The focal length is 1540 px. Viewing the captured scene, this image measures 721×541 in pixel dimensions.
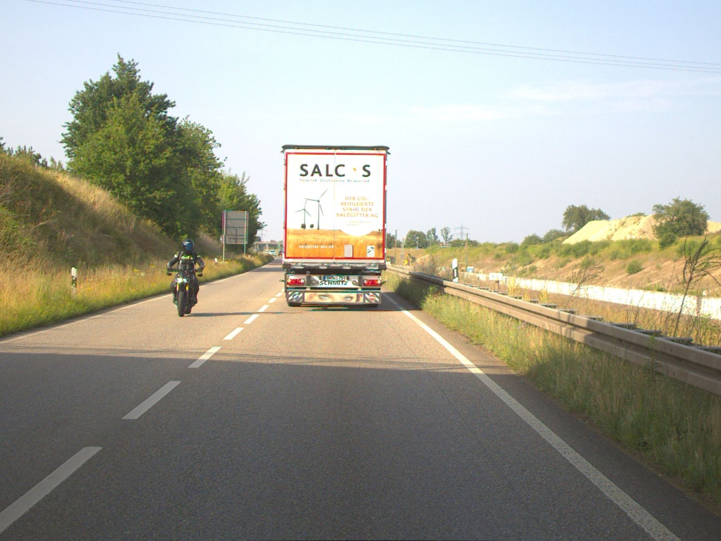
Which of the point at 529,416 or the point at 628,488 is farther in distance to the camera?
the point at 529,416

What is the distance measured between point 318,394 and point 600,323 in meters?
3.21

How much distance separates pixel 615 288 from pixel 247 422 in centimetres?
604

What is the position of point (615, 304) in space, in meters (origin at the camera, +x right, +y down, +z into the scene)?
(3.02, 0.40, 18.28)

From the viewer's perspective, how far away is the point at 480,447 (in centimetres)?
1221

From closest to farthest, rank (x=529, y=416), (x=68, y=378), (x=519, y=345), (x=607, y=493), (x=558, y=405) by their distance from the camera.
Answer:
(x=607, y=493), (x=529, y=416), (x=558, y=405), (x=68, y=378), (x=519, y=345)

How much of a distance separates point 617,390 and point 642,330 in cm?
226

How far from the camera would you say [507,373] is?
19448mm

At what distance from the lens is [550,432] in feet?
43.2

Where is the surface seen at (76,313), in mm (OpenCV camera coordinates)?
(-6025, 905, 32818)

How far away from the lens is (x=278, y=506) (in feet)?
30.5

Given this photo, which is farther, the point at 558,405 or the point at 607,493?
the point at 558,405

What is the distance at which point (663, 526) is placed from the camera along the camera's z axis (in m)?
8.69

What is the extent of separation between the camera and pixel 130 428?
43.1 feet

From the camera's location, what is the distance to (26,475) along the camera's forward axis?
10404mm

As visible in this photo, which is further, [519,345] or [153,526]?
[519,345]

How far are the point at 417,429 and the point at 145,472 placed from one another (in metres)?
3.30

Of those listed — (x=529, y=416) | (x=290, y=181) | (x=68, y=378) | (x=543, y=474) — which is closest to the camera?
(x=543, y=474)

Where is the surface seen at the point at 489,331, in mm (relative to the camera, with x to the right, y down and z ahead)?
(2137, 1000, 25673)

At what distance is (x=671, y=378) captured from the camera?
12086mm

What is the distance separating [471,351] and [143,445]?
38.4ft

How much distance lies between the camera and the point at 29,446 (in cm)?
1193

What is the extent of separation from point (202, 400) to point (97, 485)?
5602mm
